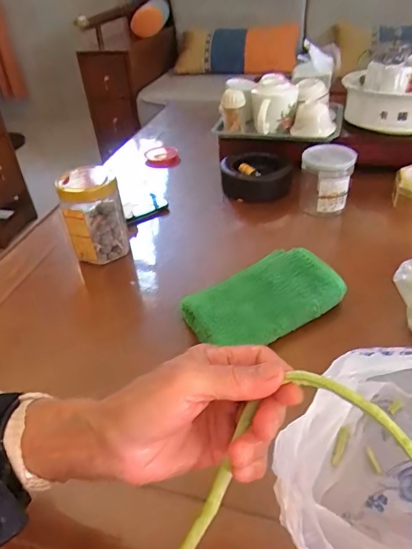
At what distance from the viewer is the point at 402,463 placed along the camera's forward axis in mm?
361

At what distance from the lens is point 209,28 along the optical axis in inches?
81.58

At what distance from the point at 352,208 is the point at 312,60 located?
45.7 centimetres

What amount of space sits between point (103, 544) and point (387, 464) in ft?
0.85

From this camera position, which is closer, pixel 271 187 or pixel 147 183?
pixel 271 187

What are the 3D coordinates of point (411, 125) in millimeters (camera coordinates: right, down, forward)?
(383, -278, 764)

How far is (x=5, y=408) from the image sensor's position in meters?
0.28

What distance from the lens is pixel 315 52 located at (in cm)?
104.6

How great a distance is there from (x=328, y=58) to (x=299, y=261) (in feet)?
2.63

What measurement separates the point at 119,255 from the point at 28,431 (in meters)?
0.40

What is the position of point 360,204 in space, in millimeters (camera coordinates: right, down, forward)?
(316, -144, 839)

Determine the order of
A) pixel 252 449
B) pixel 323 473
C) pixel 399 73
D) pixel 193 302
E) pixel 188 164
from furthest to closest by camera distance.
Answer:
pixel 188 164, pixel 399 73, pixel 193 302, pixel 323 473, pixel 252 449

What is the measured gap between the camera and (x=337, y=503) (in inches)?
13.54

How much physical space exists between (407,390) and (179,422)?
28.8cm

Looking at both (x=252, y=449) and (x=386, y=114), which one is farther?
(x=386, y=114)

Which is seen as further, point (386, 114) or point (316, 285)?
point (386, 114)

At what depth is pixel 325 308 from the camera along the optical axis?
1.645 ft

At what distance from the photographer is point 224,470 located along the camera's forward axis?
234 millimetres

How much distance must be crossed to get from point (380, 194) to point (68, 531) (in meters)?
0.76

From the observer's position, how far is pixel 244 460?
219mm

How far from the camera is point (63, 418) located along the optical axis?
0.834 feet

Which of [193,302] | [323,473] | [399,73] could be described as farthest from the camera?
[399,73]

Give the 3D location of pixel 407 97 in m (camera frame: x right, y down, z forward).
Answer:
(0.366, -0.321, 0.742)
